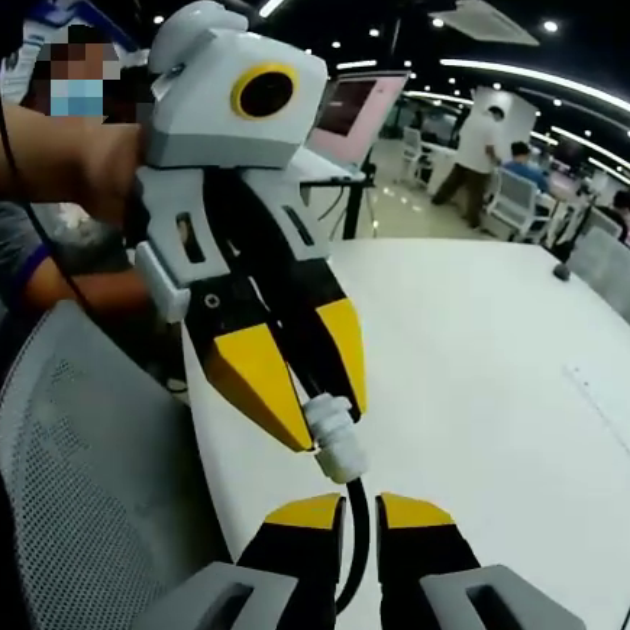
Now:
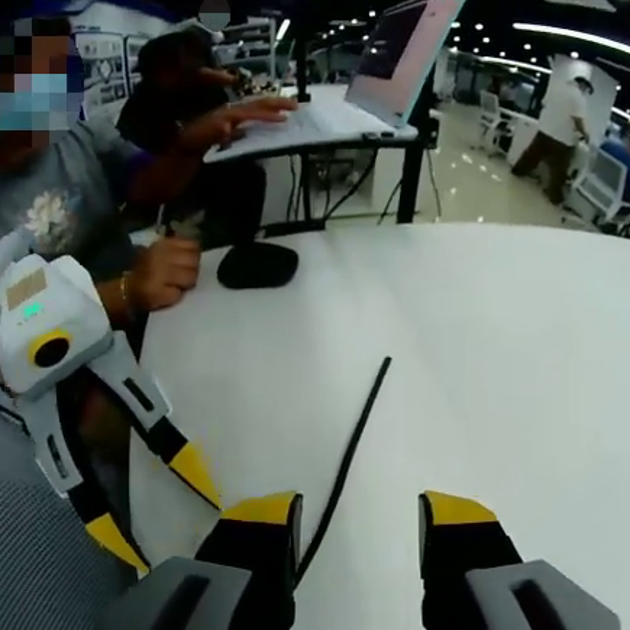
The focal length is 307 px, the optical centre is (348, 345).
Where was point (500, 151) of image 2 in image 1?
[421, 183]
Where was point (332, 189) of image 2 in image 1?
hidden
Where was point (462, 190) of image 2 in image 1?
[384, 222]
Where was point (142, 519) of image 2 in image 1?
[203, 426]
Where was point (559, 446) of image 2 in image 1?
[479, 361]
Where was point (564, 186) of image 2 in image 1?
[480, 211]
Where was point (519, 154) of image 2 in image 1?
[438, 184]
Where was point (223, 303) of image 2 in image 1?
hidden
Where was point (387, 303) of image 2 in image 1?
[351, 287]
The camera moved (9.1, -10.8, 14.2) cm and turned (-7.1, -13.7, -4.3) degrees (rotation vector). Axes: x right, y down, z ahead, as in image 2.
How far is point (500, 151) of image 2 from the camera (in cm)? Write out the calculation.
Same point in image 1: (421, 183)
Lens distortion: too large to triangulate
Estimated depth ≈ 303.1 cm
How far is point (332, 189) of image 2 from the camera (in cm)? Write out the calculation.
Same point in image 1: hidden, so can't triangulate
Estimated depth ≈ 200.9 cm
